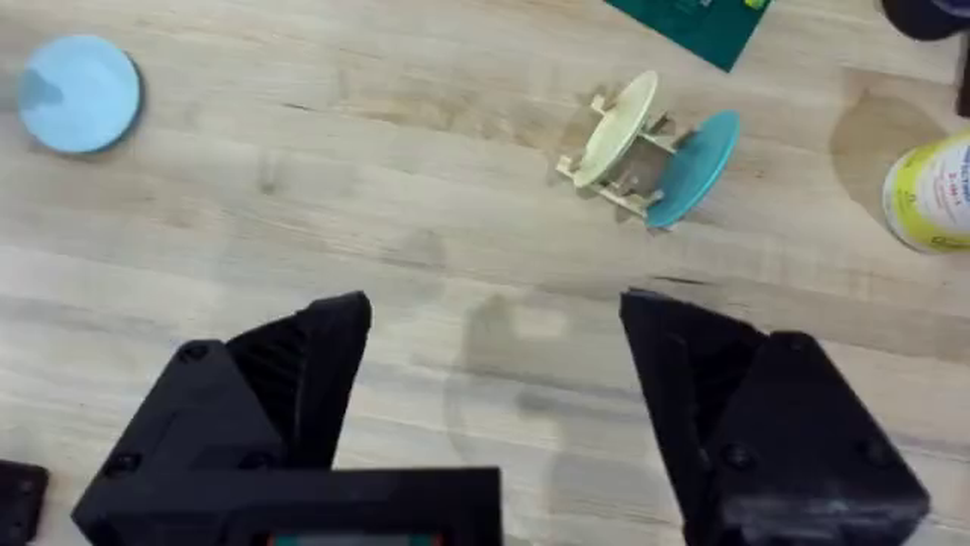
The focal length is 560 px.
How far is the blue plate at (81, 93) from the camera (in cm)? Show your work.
Real size: about 11.8 cm
Edge pixels: (81, 35), (81, 153)
Apparent size = 153 - 35 = 118 px
Depth = focal length * real size / apparent size = 560 * 11.8 / 118 = 56.0 cm
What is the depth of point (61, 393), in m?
0.520
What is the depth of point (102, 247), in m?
0.530
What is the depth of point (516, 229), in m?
0.535
